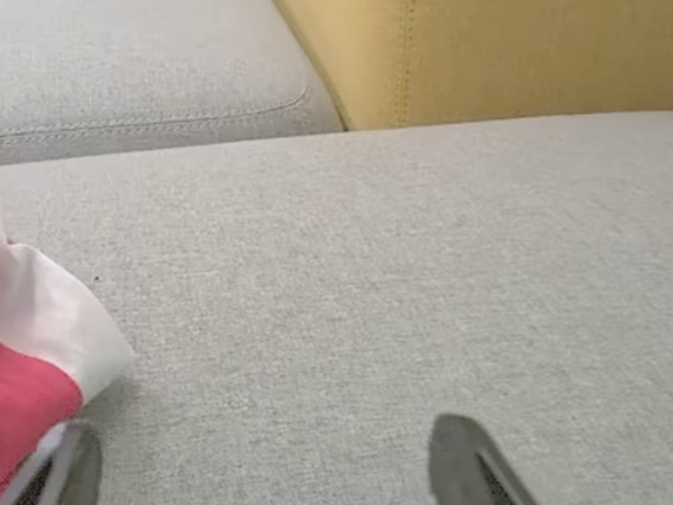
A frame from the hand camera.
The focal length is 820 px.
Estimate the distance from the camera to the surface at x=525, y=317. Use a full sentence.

From the viewpoint of this photo, the surface at x=525, y=317 is 30.5 cm away.

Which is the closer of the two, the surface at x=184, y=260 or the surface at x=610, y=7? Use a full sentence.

Of the surface at x=184, y=260 and the surface at x=610, y=7, the one in front from the camera's view is the surface at x=184, y=260.

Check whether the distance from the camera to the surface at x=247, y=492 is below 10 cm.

no

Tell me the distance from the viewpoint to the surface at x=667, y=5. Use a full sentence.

The surface at x=667, y=5 has a depth from the camera of 61.0 cm.

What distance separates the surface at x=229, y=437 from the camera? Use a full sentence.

Measured from the camera, the surface at x=229, y=437 is 24.5 cm away.

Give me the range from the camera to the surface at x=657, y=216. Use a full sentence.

The range from the camera to the surface at x=657, y=216 is 37.9 cm.

